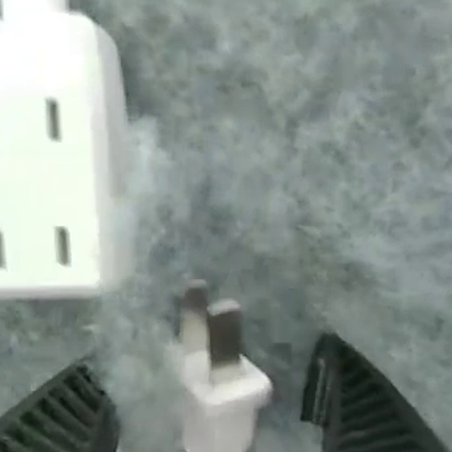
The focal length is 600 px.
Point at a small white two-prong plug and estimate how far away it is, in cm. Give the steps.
Position in the image: (216, 407)
Endpoints: (181, 410), (267, 400)
Span in pixels = √((267 - 181)² + (410 - 400)²) = 87 px
True span ≈ 1.7 cm
Depth = focal length × true span / span in pixels = 600 × 1.7 / 87 = 11.7 cm
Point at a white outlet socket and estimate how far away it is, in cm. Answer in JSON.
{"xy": [33, 140], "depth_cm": 10.4}
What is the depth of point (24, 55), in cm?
10.3
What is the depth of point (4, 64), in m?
0.104
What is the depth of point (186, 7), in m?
0.117
